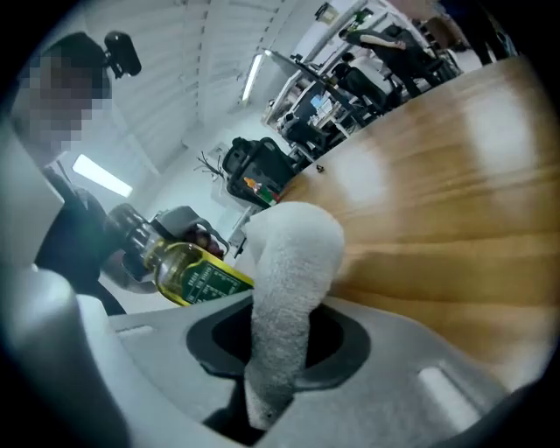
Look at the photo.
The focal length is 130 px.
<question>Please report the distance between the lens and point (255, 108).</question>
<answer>308.5 centimeters.</answer>
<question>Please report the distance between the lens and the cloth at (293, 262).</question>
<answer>8.4 centimeters.</answer>
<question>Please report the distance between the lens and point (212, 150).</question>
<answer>248.5 centimeters.</answer>
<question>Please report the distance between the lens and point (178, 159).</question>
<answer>231.4 centimeters.</answer>
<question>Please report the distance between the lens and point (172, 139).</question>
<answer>200.6 centimeters.</answer>
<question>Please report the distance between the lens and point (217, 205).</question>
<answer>256.6 centimeters.</answer>
